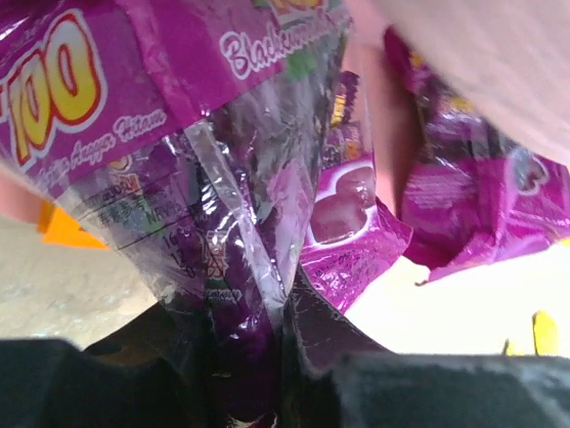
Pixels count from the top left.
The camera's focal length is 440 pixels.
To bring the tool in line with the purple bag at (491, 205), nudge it right.
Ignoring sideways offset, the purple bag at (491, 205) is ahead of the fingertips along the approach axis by 6.8 centimetres.
